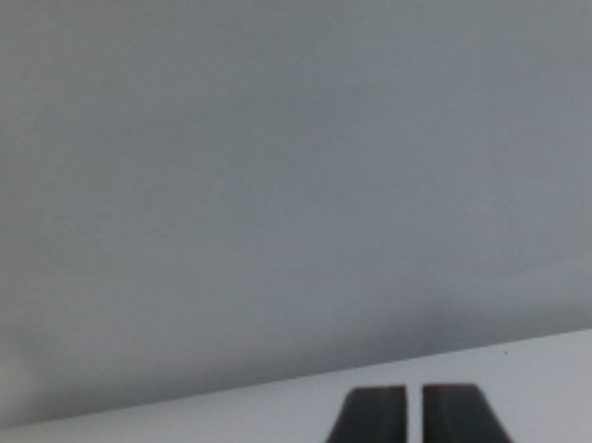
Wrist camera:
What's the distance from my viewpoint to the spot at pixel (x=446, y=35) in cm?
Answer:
58.1
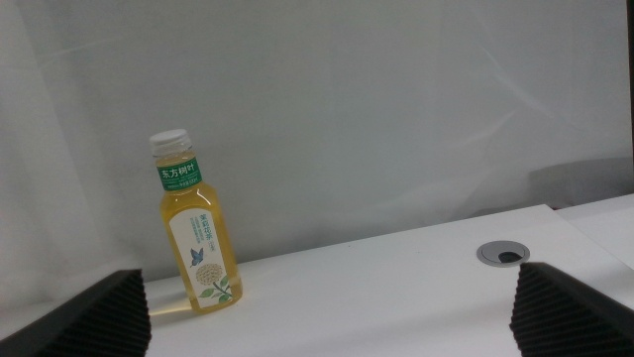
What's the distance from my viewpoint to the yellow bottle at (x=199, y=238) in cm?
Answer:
49.4
